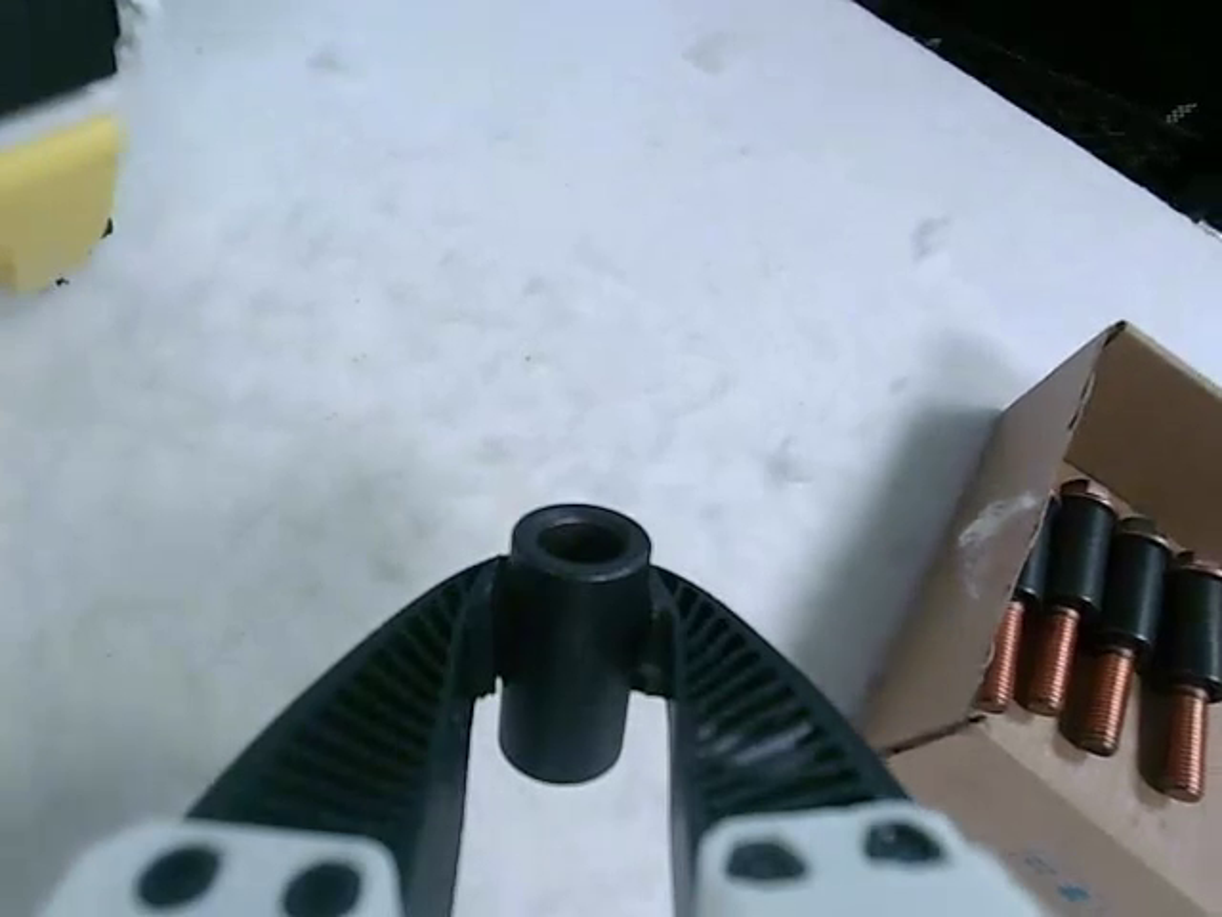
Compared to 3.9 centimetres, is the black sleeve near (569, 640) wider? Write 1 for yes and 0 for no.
0
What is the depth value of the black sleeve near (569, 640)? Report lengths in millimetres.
117 millimetres
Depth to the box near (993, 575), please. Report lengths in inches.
7.9 inches
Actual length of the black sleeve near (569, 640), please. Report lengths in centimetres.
4.0 centimetres
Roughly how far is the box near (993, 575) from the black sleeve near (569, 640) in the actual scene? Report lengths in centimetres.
12.6 centimetres
